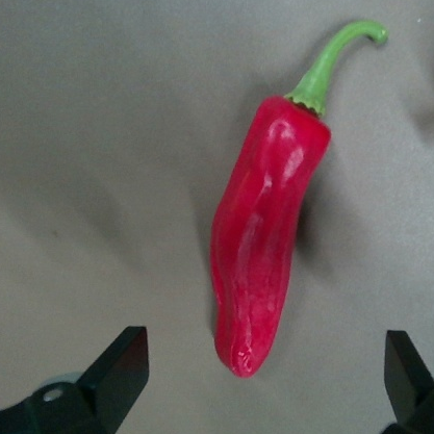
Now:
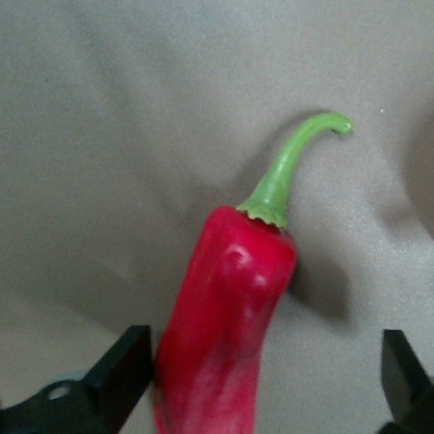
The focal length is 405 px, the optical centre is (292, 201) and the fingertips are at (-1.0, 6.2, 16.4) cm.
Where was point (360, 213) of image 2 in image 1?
[395, 114]
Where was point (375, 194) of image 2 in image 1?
[408, 97]
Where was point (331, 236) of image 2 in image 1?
[367, 133]
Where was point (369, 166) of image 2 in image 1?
[405, 71]
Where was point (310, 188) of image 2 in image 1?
[349, 89]
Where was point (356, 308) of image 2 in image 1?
[386, 200]
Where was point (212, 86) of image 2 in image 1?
out of view
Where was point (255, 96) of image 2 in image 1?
[308, 5]
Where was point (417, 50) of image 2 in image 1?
out of view
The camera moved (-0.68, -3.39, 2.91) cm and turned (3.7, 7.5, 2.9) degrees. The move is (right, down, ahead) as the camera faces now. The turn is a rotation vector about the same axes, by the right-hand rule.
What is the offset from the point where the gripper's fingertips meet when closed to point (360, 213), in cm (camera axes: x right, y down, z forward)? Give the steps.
Same point in image 1: (395, 114)
Lens distortion: small
With the camera's turn undone = (395, 114) rotated by (-3.7, -7.5, -2.9) degrees = (336, 139)
Shift in y = 139 - 213 = -74 px
Pixels from centre = 139 - 201 = -62 px
Depth = (focal length * move down - pixels from centre * move ahead) / shift = (405 * (-3.39) - (-62) * 2.91) / (-74) = (-1372.95 - (-180.42)) / (-74) = -1192.53 / (-74) = 16.1 cm
Right of the camera = (x - centre x) * depth / focal length = (360 - 292) * 16.1 / 405 = 2.7 cm
Down from the camera = (y - centre y) * depth / focal length = (213 - 201) * 16.1 / 405 = 0.5 cm
From the fingertips = (right, down, depth) - fingertips = (2.7, 0.5, 16.1) - (-1.0, 6.2, 16.4) = (3.7, -5.7, -0.3) cm
Would closing now pinch that exact spot? no
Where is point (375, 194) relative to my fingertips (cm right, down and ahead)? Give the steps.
Same point in image 1: (408, 97)
Lens distortion: small
With the camera's turn undone = (408, 97) rotated by (-3.7, -7.5, -2.9) degrees = (347, 123)
Shift in y = 123 - 194 = -71 px
Pixels from centre = 123 - 201 = -78 px
Depth = (focal length * move down - pixels from centre * move ahead) / shift = (405 * (-3.39) - (-78) * 2.91) / (-71) = (-1372.95 - (-226.98)) / (-71) = -1145.97 / (-71) = 16.1 cm
Right of the camera = (x - centre x) * depth / focal length = (375 - 292) * 16.1 / 405 = 3.3 cm
Down from the camera = (y - centre y) * depth / focal length = (194 - 201) * 16.1 / 405 = -0.3 cm
From the fingertips = (right, down, depth) - fingertips = (3.3, -0.3, 16.1) - (-1.0, 6.2, 16.4) = (4.3, -6.5, -0.3) cm
Would closing now pinch that exact spot? no
